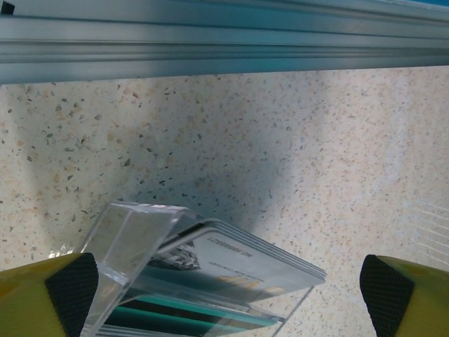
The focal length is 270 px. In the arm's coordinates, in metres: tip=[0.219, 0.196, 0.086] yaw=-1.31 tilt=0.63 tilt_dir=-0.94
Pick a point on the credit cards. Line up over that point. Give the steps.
Credit cards: at (238, 269)
Going straight down, the gripper lands at: (207, 249)
Offset right in the picture ≈ 0.018 m
Offset up in the picture ≈ -0.019 m
Picture right, in the arm's axes = (cos(yaw), sin(yaw)) = (cos(-1.31), sin(-1.31)) = (0.258, -0.966)
Picture up, in the arm's axes = (-sin(yaw), cos(yaw)) = (0.966, 0.258)
Move = offset right · picture right + offset up · picture up = 0.018 · (0.258, -0.966) + (-0.019) · (0.966, 0.258) = (-0.014, -0.022) m
New position = tip + move = (0.219, 0.196) + (-0.014, -0.022) = (0.205, 0.174) m
Length of the move = √((-0.014)² + (-0.022)²) = 0.026 m
Already lined up (within 0.02 m)? 0.026 ≥ 0.02, so no
